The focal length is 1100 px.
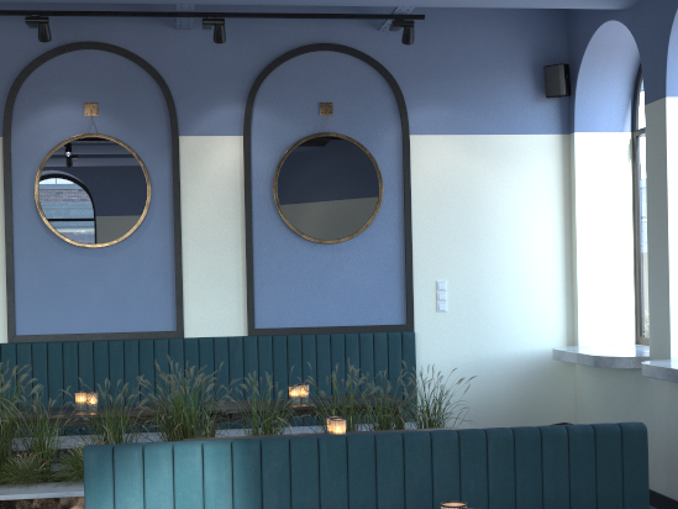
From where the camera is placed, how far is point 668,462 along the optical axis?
709 centimetres

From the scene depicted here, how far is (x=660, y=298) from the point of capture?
7194mm

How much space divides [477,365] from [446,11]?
2.78 meters

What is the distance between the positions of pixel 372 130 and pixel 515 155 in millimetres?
1164

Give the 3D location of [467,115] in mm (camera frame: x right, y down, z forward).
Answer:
(1008, -1090, 8671)

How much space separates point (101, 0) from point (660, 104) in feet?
12.0

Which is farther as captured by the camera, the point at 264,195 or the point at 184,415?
the point at 264,195

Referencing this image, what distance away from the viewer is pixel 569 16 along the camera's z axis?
8751 millimetres

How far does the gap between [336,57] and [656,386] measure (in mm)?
3437

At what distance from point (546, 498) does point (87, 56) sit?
5.39 metres

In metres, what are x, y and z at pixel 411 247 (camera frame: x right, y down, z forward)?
(0.57, -0.05, 8.54)

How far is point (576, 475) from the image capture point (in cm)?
428

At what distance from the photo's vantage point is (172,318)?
326 inches

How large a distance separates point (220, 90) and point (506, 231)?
8.17 ft

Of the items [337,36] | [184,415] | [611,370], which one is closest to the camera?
[184,415]

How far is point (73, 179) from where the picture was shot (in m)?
8.18

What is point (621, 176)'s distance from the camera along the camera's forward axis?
8736 millimetres

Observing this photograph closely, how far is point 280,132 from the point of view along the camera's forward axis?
27.7 ft

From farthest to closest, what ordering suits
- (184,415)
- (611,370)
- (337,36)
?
(337,36) > (611,370) > (184,415)

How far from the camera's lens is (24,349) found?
316 inches

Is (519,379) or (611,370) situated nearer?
(611,370)

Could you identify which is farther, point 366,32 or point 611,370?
point 366,32

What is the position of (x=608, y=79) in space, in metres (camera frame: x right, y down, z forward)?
(2.10, -1.36, 8.64)
